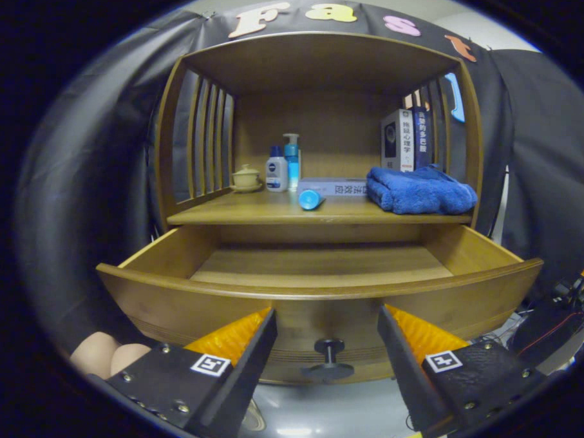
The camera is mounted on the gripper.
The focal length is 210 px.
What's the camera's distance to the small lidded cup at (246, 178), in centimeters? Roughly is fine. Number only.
54
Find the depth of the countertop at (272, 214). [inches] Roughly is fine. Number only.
13
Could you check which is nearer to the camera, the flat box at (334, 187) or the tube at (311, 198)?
tube
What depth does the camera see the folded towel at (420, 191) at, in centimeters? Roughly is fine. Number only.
26
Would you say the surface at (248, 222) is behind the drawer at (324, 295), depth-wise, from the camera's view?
Yes
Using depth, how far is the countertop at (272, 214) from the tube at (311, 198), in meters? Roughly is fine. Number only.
0.07
